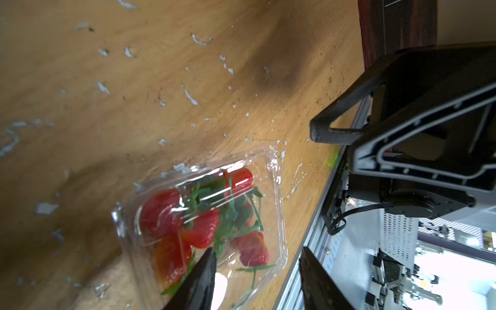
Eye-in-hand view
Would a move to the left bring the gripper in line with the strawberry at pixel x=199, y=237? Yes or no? yes
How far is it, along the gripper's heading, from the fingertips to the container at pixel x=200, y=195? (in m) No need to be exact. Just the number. 0.03
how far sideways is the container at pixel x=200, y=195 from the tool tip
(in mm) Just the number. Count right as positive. -35
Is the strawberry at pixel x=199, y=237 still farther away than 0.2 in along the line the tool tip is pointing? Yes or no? yes
